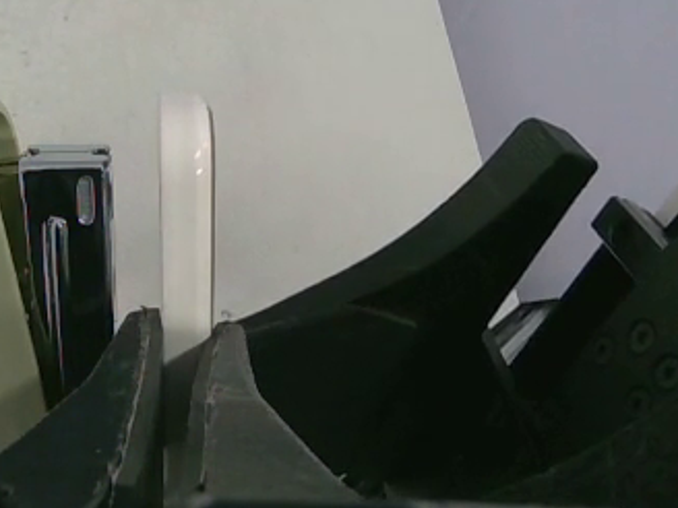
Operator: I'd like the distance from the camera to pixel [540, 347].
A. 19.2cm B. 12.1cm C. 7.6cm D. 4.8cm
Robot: A.
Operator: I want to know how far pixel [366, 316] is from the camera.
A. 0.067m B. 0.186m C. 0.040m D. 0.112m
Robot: B.
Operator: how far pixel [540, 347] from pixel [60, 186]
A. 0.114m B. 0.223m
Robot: A.
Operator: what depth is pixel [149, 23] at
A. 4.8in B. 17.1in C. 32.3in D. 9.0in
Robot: B.
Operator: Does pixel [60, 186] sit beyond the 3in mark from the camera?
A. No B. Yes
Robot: B.
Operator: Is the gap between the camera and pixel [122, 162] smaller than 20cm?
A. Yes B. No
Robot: B.
